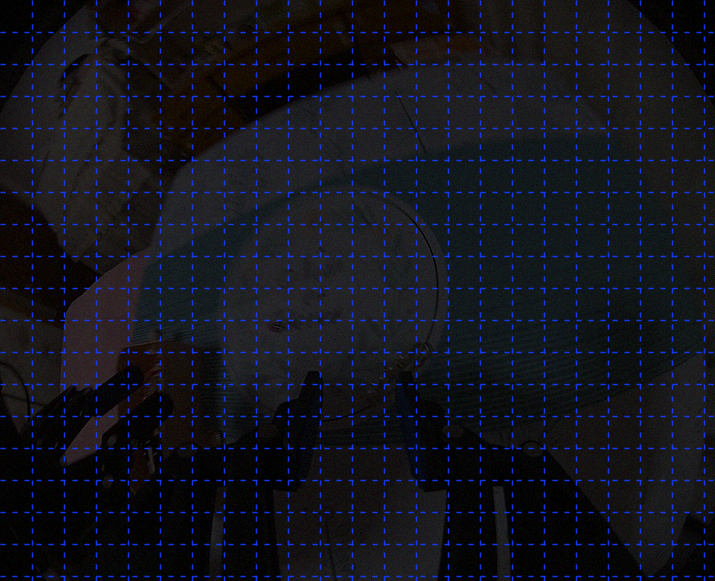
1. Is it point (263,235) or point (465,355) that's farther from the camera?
Probably point (263,235).
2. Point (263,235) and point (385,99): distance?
Roughly 21.6 cm.
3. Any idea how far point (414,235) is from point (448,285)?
Straight line: 4.6 cm.
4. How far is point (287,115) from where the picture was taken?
Point (287,115) sits about 31.3 cm away.
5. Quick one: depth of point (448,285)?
17.5 cm from the camera.
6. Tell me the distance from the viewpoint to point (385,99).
25.5 cm, roughly.
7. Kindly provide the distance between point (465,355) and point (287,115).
Straight line: 38.2 cm.
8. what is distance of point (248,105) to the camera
Around 75.2 cm.
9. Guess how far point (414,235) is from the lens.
Looks like 19.4 cm.
